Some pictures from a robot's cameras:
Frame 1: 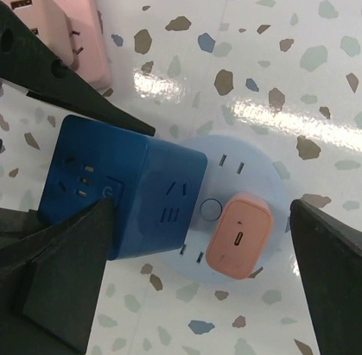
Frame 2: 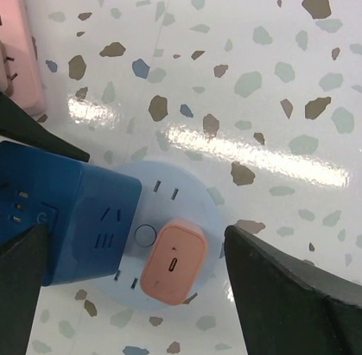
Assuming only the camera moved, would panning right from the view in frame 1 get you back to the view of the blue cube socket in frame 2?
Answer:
yes
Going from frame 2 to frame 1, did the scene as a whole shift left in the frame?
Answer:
no
